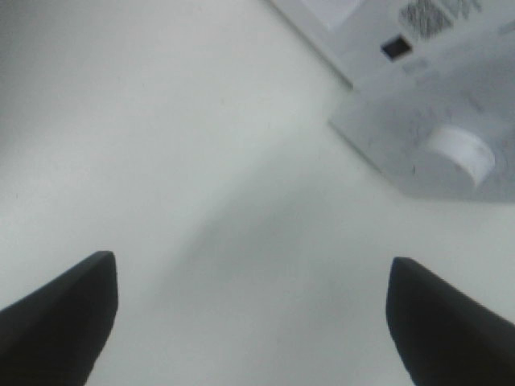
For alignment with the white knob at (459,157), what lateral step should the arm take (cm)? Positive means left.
-10.0
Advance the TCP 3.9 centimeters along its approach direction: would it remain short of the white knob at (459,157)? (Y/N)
Y
